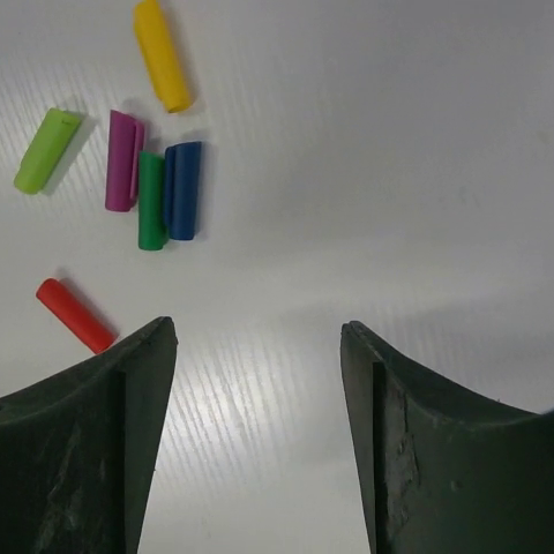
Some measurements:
A graduated filter darkens the photo progressively toward its bottom edge. Which of the yellow cap located at 149,23 or the purple cap located at 126,129 gets darkened more? The purple cap
Say someone nudges the purple cap located at 126,129 straight away from the middle of the picture. Would it slide right or left? Left
Would shifting the gripper to the right, as the camera sees it, shrink its sideways misalignment with the purple cap located at 126,129? No
Turning the camera which way, left or right, would fail to move the yellow cap located at 149,23 toward the centre of the frame? Right
If you pan a magnifier downward starting at the photo's top edge, which of the yellow cap located at 149,23 or the purple cap located at 126,129 does it pass over first? The yellow cap
